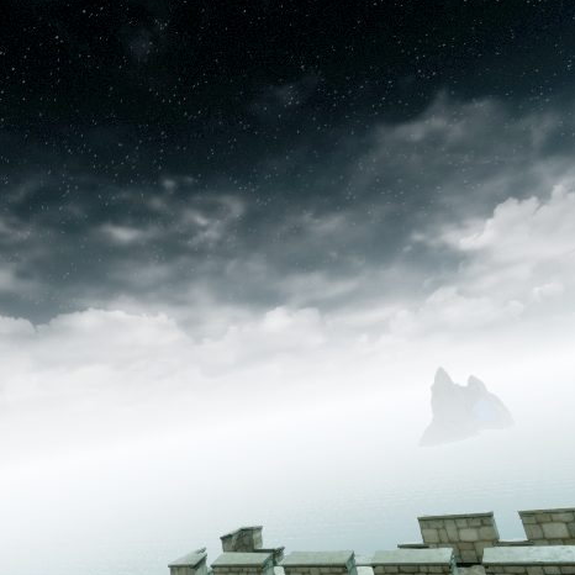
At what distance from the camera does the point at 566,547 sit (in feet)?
30.8

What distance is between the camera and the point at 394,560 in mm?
11090

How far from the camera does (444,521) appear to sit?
1349 centimetres

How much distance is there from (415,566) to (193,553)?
8.83 metres

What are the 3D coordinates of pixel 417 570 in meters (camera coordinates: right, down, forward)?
(3.47, 7.34, 10.67)

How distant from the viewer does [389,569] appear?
36.3 feet

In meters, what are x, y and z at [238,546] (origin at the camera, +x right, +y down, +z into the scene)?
(-1.93, 10.75, 17.48)

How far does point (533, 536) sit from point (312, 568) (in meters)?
6.73

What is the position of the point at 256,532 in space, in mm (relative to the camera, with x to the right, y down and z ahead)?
(-1229, 10376, 17734)

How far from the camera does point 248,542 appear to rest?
17598 millimetres

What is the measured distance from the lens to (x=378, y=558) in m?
11.4

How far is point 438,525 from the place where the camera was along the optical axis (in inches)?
535

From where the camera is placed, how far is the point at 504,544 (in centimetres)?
1247

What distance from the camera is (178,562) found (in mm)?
15325
